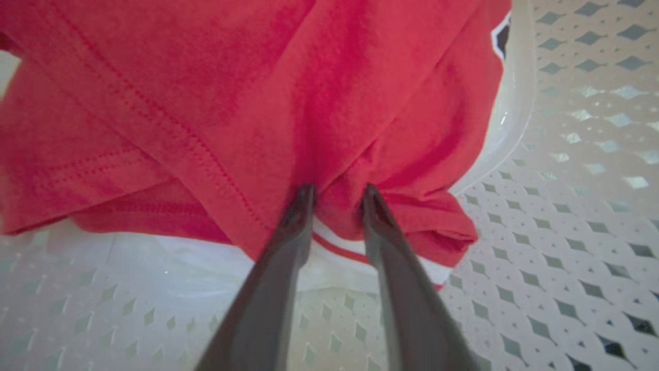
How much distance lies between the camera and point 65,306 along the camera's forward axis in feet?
0.33

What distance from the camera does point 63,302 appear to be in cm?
9.9

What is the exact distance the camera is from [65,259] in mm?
105

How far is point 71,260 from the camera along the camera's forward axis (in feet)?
0.35

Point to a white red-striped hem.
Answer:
(342, 251)

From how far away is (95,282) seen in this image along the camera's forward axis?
11.2cm

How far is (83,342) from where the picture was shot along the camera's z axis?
98mm

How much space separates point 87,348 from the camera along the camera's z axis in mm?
98

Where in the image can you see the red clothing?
(309, 103)
